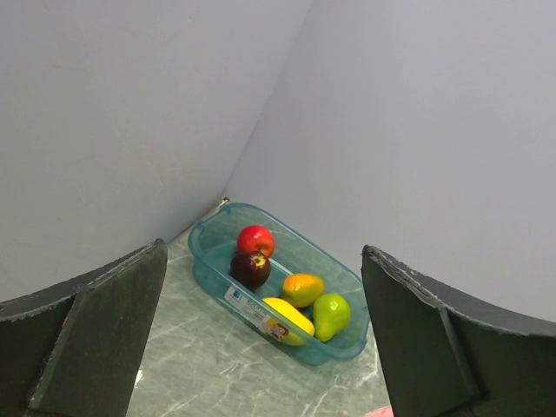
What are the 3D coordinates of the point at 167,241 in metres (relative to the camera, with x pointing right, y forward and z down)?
(-0.222, 0.690, 0.063)

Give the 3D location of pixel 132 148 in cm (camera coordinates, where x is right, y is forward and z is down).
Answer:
(-17.1, 40.2, -7.3)

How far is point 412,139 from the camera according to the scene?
72.4 centimetres

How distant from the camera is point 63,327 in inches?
3.10

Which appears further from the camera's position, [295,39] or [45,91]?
[295,39]

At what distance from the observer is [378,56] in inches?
27.05

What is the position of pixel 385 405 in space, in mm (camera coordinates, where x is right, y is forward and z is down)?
(195, 604, 349)

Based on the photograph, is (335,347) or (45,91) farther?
(335,347)

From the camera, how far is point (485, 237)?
0.751 meters

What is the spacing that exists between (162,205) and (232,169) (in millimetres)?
310

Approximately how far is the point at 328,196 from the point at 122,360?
75.1 cm

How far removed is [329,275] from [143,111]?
0.517 meters

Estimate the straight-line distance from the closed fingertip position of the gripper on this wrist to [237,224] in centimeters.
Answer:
61.1

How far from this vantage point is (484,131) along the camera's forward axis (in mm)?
676

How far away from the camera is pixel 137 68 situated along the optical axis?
33.7 cm

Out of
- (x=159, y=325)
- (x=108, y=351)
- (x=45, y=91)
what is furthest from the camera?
(x=159, y=325)

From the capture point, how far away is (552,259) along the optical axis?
28.46 inches

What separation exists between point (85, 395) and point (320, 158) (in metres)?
0.753

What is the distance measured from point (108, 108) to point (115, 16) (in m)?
0.083

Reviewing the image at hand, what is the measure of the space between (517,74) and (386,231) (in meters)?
0.405

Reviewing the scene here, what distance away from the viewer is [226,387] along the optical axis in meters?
0.497

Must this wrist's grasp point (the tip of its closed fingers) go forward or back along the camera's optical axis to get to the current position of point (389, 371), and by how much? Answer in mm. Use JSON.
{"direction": "back", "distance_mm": 36}

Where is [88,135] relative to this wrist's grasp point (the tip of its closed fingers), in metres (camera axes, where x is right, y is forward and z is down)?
(-0.175, 0.175, -0.090)

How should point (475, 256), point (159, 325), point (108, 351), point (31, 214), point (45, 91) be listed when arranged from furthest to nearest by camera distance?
point (475, 256) → point (159, 325) → point (31, 214) → point (45, 91) → point (108, 351)

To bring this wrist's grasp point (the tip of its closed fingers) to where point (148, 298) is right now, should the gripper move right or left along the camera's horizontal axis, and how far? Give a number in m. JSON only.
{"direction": "left", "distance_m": 0.043}

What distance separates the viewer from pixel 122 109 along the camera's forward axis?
0.347 meters

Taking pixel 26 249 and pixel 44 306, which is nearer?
pixel 44 306
